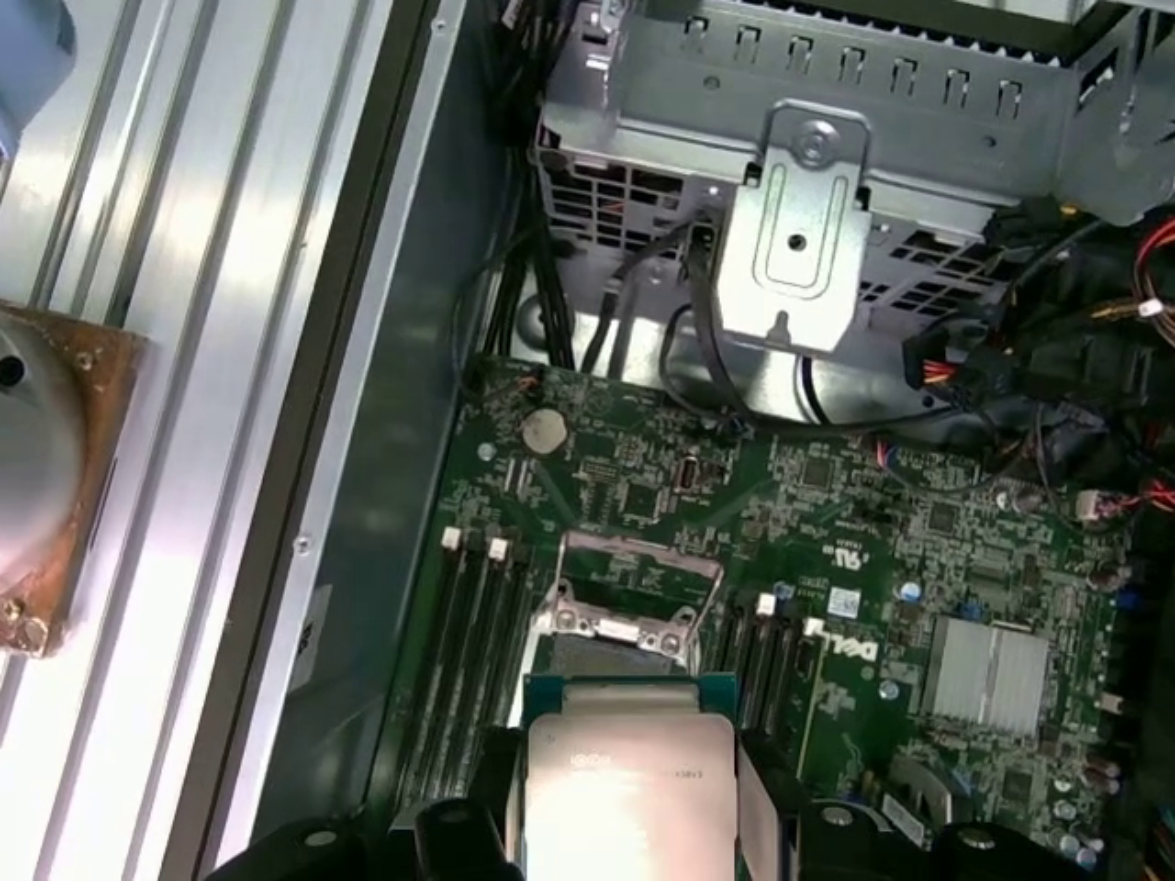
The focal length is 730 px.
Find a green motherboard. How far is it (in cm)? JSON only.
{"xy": [900, 628], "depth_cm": 31.7}
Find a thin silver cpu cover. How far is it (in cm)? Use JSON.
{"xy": [630, 793], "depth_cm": 14.6}
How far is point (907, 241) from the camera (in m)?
0.268
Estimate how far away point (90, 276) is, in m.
0.358
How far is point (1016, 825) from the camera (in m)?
0.307
